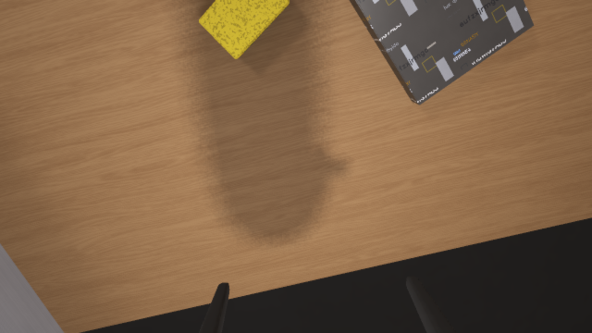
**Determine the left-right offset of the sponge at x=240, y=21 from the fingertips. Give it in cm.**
Roughly 5.9 cm to the left for the sponge at x=240, y=21.

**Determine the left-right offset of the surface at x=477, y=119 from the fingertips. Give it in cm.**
Roughly 24.4 cm to the right for the surface at x=477, y=119.

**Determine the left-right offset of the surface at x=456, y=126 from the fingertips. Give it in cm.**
Roughly 21.6 cm to the right for the surface at x=456, y=126.

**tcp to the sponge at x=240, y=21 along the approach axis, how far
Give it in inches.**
Around 11.6 in to go.

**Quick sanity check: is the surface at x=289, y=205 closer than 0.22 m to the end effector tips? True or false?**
false

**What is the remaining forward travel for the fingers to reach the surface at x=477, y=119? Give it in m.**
About 0.328 m, forward only.

